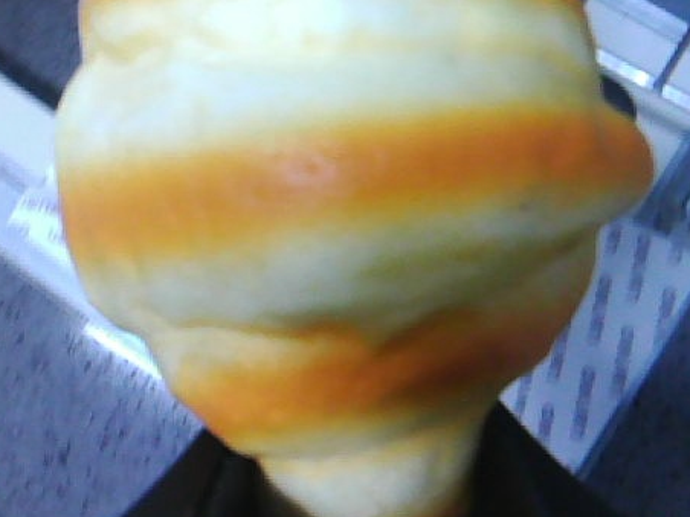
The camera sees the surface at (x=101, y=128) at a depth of 3 in.
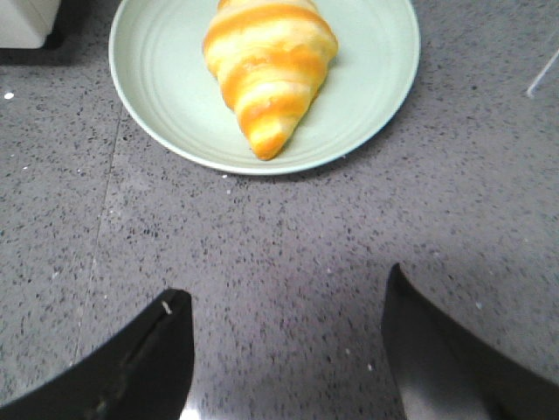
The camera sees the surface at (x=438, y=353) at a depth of 3 in.
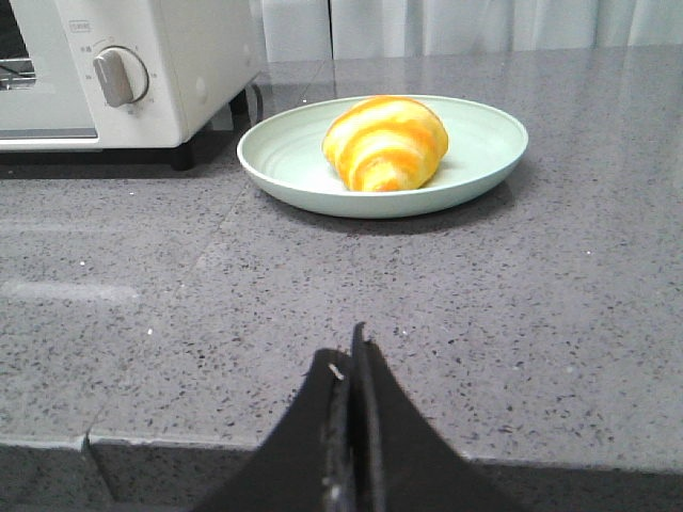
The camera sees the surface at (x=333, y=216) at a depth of 13 in.
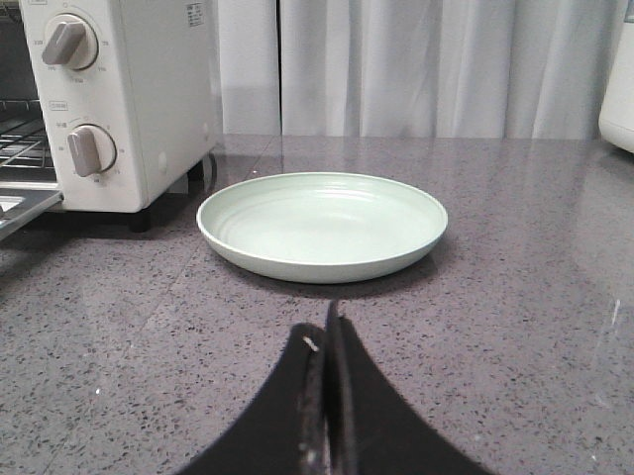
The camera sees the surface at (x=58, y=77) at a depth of 14 in.
